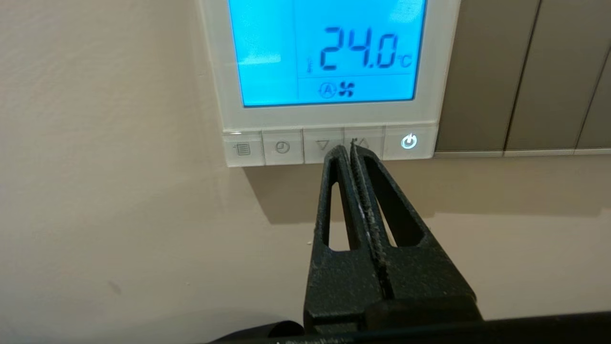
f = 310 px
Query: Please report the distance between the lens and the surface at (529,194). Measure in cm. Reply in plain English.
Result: Around 15.2 centimeters.
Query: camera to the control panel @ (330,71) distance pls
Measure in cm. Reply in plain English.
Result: The depth is 10.6 centimeters.
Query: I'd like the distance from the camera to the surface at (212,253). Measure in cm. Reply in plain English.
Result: Roughly 17.0 centimeters.
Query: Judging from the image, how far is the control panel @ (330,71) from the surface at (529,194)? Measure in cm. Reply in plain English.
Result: 12.1 centimeters or so.
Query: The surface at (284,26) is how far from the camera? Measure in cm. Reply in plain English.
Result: The camera is 9.9 centimeters from the surface at (284,26).
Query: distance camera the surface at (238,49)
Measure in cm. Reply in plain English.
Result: About 10.2 centimeters.
